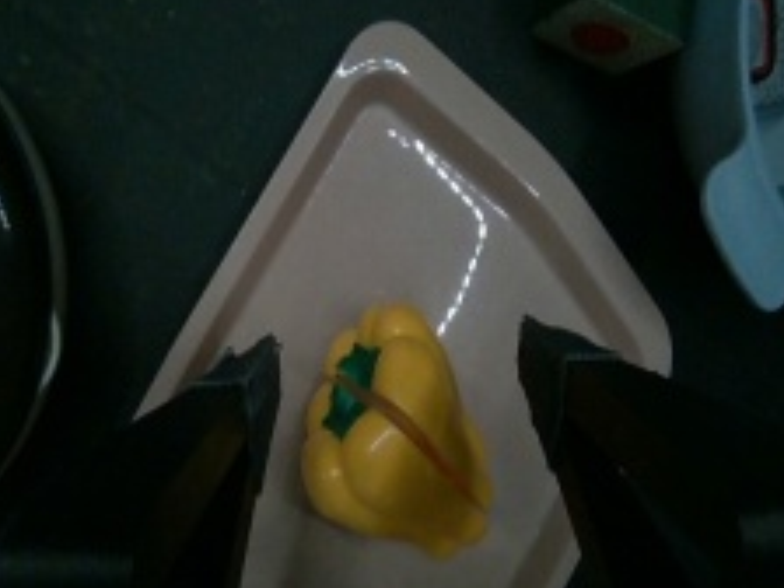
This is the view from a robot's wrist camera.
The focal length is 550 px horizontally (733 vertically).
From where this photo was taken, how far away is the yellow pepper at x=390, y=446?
It's roughly 0.16 m from the lens.
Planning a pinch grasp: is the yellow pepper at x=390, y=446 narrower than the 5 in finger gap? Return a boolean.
true
